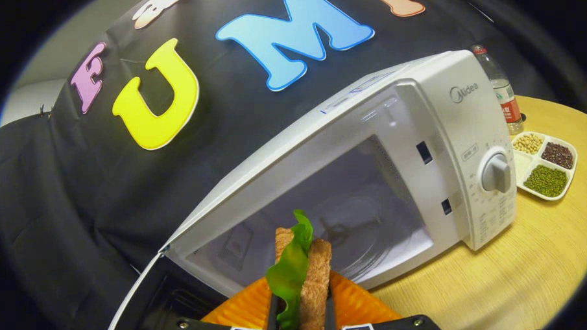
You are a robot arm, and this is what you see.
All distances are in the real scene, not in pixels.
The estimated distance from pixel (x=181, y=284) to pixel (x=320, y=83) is 513 millimetres.
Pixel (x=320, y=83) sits 465 millimetres from the camera.
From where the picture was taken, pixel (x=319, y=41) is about 434 millimetres away.
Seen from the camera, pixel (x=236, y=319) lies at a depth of 69 millimetres.
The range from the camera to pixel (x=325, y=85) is 465 millimetres.
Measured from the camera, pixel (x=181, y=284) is 174 millimetres away.
